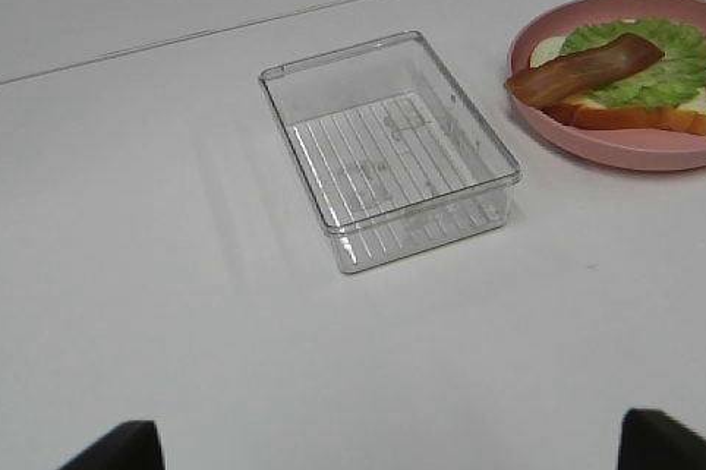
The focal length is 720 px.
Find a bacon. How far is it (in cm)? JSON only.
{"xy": [579, 72], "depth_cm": 53.5}
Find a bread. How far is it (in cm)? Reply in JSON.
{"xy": [579, 110], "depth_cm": 54.1}
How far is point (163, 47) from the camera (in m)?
0.675
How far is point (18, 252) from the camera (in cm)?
50.8
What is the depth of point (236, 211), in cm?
52.4
